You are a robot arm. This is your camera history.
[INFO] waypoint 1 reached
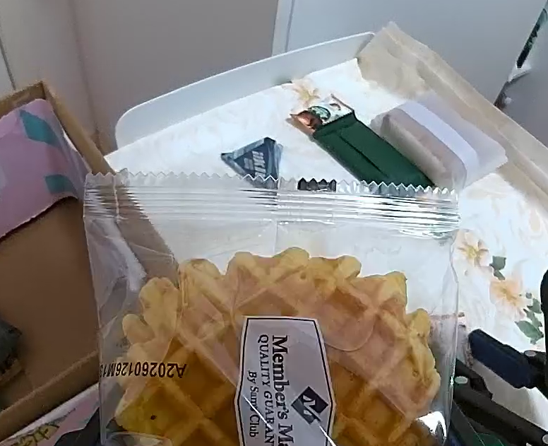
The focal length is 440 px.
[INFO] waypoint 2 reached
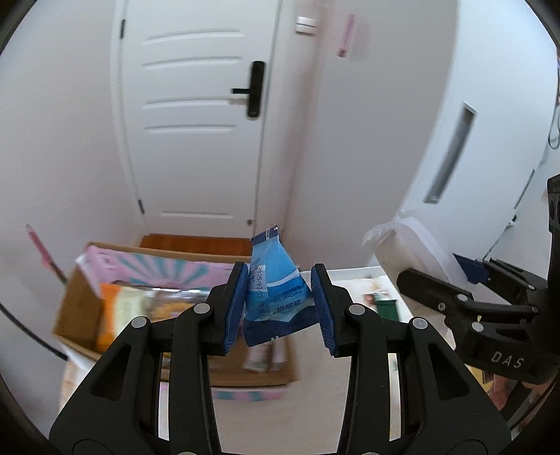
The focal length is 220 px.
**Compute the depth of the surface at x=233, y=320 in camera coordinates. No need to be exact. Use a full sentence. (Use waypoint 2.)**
The surface at x=233, y=320 sits 8 centimeters from the camera.

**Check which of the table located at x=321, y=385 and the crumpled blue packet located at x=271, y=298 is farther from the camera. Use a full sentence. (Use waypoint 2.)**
Of the table located at x=321, y=385 and the crumpled blue packet located at x=271, y=298, the one with the larger depth is the table.

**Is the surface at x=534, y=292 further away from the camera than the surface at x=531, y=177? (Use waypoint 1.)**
No

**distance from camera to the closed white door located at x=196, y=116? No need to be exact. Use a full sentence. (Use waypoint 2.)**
The distance between the camera and the closed white door located at x=196, y=116 comes out to 90 centimeters.

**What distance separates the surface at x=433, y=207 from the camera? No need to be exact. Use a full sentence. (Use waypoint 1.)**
Relative to the camera, the surface at x=433, y=207 sits at a depth of 12 centimeters.

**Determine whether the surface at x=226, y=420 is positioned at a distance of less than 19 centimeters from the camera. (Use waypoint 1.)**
Yes

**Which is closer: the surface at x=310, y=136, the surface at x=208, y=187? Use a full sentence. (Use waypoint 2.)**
Comparing the surface at x=310, y=136 with the surface at x=208, y=187, the nearer to the camera is the surface at x=310, y=136.

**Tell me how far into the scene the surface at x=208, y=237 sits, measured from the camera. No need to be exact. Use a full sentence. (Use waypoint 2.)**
Seen from the camera, the surface at x=208, y=237 lies at a depth of 141 centimeters.

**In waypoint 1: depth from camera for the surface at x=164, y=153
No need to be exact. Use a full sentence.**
Measured from the camera, the surface at x=164, y=153 is 32 centimeters away.

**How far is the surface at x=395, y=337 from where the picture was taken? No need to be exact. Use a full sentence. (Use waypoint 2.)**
The camera depth at the surface at x=395, y=337 is 6 centimeters.

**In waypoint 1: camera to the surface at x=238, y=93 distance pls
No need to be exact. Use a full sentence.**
The distance between the lens and the surface at x=238, y=93 is 35 centimeters.

